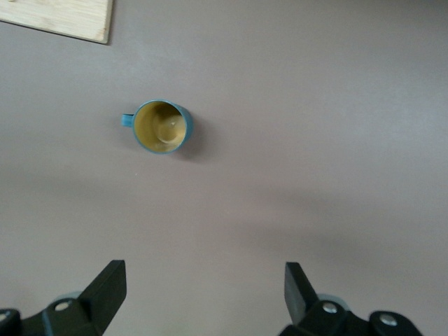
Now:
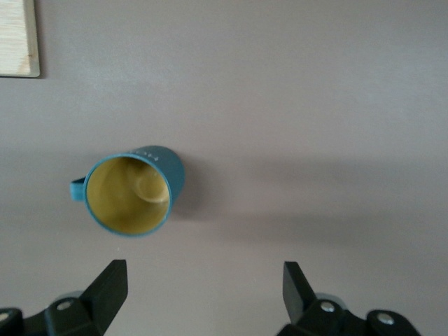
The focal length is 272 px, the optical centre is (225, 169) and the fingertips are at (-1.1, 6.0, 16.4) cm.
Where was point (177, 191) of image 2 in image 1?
[187, 134]
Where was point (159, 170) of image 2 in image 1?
[183, 116]
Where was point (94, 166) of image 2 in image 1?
[142, 105]
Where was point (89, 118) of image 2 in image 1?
[135, 78]
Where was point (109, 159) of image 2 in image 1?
[152, 102]
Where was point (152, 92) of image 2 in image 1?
[181, 68]
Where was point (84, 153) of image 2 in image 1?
[127, 101]
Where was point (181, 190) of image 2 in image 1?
[190, 136]
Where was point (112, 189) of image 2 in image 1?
[145, 126]
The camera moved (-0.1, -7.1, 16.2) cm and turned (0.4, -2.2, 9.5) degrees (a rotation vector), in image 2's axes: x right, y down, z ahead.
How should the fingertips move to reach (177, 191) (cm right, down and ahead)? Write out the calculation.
Same point in image 1: (187, 134)
Lens distortion: small
Without the rotation = (187, 134) rotated by (-0.4, 2.2, -9.5) degrees = (193, 142)
Parallax in y = 142 - 191 = -49 px
Pixels from centre = 142 - 169 = -27 px
Depth = (focal length * move down - pixels from centre * move ahead) / parallax = (272 * (-7.1) - (-27) * 16.2) / (-49) = (-1931.2 - (-437.4)) / (-49) = -1493.8 / (-49) = 30.5 cm
Right of the camera = (x - centre x) * depth / focal length = (177 - 225) * 30.5 / 272 = -5.4 cm
Down from the camera = (y - centre y) * depth / focal length = (191 - 169) * 30.5 / 272 = 2.5 cm
From the fingertips = (right, down, depth) - fingertips = (-5.4, 2.5, 30.5) - (-1.1, 6.0, 16.4) = (-4.3, -3.5, 14.1) cm
Between the fingers? no
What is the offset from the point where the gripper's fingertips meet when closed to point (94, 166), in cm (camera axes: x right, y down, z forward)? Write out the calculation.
Same point in image 1: (142, 105)
Lens distortion: small
Without the rotation = (142, 105) rotated by (-0.4, 2.2, -9.5) degrees = (144, 121)
Parallax in x = 144 - 94 = 50 px
Pixels from centre = 144 - 225 = -81 px
Depth = (focal length * move right - pixels from centre * move ahead) / parallax = (272 * (-0.1) - (-81) * 16.2) / 50 = (-27.2 - (-1312.2)) / 50 = 1285 / 50 = 25.7 cm
Right of the camera: about -12.5 cm
Down from the camera: about -0.2 cm
From the fingertips = (right, down, depth) - fingertips = (-12.5, -0.2, 25.7) - (-1.1, 6.0, 16.4) = (-11.4, -6.2, 9.3) cm
Between the fingers? no
